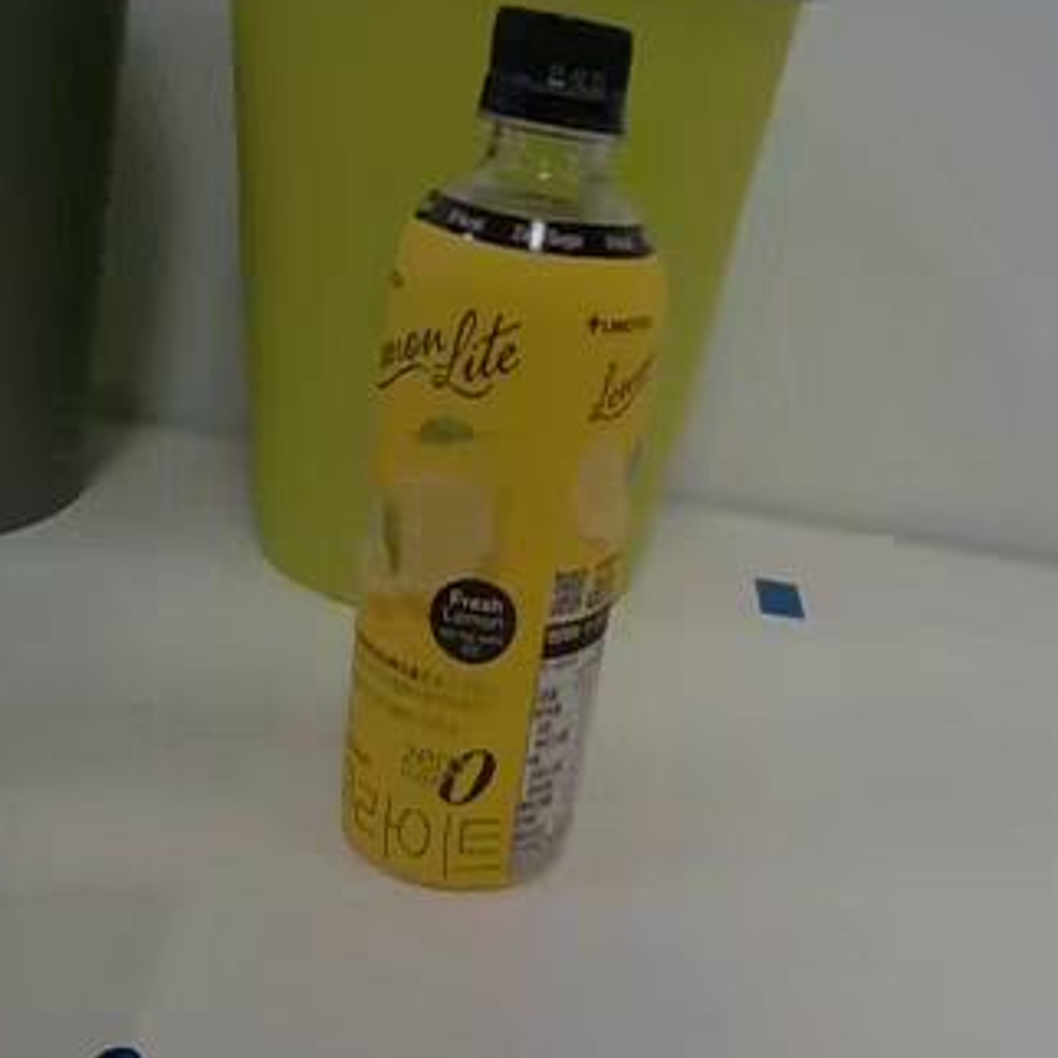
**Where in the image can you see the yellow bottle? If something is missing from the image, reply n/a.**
x=501, y=537

